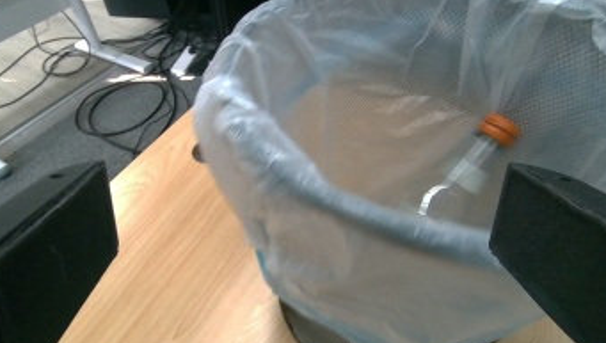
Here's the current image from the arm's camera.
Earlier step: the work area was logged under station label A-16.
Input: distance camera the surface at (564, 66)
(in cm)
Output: Approximately 25.7 centimeters.
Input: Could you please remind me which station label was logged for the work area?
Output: Station A-16
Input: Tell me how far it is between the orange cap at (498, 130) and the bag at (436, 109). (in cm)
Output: Approximately 4.9 centimeters.
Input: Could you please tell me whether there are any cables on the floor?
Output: Yes, there are.
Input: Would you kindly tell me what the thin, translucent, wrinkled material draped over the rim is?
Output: It is a plastic bin liner.
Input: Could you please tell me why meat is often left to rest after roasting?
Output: Resting lets the juices settle back through the meat, so it stays moister when sliced.
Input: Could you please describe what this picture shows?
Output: A lined mesh bin stands on a wooden surface with a clear, orange-ended object inside it, while dark gripper jaws show at the sides and cables lie on the floor behind.
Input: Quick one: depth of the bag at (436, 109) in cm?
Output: Approximately 32.2 centimeters.
